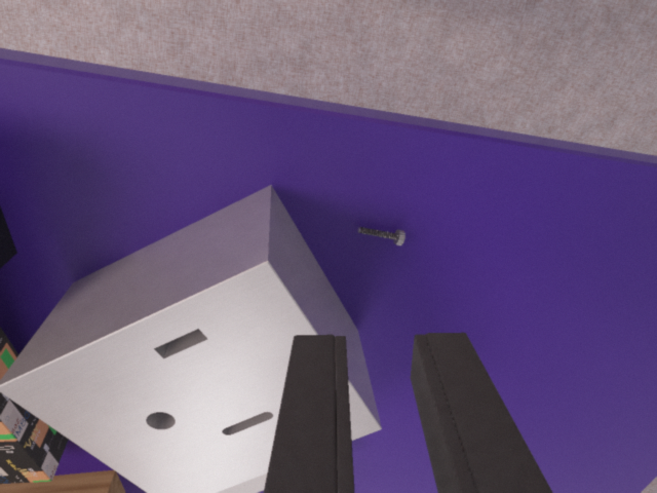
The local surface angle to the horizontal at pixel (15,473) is 9 degrees.
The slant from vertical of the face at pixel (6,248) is 0 degrees.
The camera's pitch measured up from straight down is 31 degrees.
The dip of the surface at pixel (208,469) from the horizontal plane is 0 degrees.
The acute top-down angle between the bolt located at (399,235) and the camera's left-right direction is 15 degrees.
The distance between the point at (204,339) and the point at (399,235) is 0.13 metres.
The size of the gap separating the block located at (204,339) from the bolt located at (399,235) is 0.03 metres.
